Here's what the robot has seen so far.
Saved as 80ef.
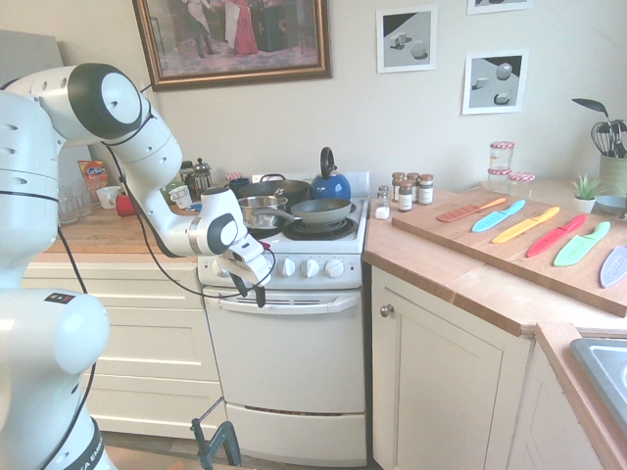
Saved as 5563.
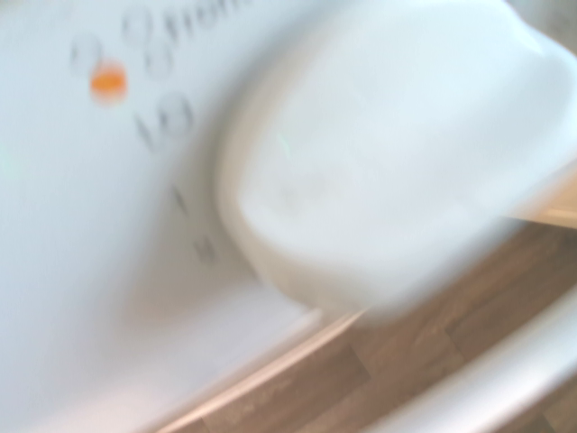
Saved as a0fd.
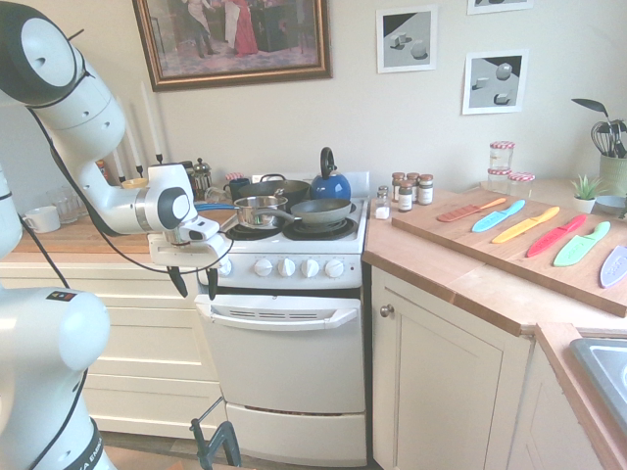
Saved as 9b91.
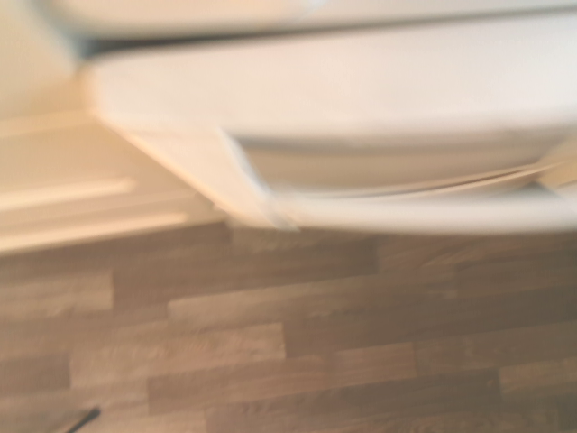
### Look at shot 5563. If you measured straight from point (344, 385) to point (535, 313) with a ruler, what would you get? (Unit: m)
0.369 m.

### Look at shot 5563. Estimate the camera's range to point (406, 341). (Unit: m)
0.982 m.

